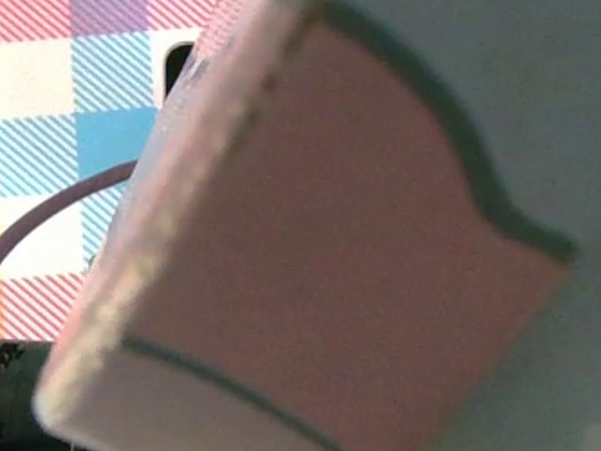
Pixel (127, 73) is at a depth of 0.805 metres.
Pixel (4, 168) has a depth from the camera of 0.791 metres.
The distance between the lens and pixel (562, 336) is 0.051 metres.
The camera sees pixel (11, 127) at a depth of 0.796 metres.
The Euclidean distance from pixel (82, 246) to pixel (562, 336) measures 0.771 metres.
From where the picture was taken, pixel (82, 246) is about 0.779 metres away.
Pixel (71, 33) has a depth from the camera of 0.809 metres.
